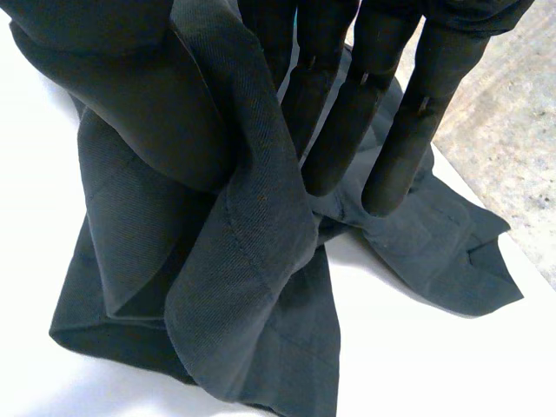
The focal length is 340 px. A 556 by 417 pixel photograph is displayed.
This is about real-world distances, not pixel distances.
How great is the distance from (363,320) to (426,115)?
180 millimetres

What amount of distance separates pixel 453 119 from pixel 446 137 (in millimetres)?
34

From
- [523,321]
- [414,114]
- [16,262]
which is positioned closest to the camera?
[414,114]

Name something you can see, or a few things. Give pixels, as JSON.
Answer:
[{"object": "dark cloth", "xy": [244, 261]}]

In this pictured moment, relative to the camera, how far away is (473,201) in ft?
1.94

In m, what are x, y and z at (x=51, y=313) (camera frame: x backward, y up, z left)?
(-0.156, -0.050, 0.103)

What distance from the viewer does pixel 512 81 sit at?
1.835ft

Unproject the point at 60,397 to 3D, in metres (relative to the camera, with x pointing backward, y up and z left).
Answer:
(-0.141, -0.080, 0.089)

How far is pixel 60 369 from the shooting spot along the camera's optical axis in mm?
146

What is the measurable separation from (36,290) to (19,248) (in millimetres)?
24

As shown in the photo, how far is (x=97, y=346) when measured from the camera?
5.94 inches

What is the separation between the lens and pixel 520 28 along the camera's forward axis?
21.36 inches

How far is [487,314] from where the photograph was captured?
0.35m

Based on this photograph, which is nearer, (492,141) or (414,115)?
(414,115)

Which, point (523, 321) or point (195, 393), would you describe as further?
point (523, 321)

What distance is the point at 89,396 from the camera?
0.477 ft

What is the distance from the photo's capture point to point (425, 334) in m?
0.28

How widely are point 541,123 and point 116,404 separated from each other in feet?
2.18
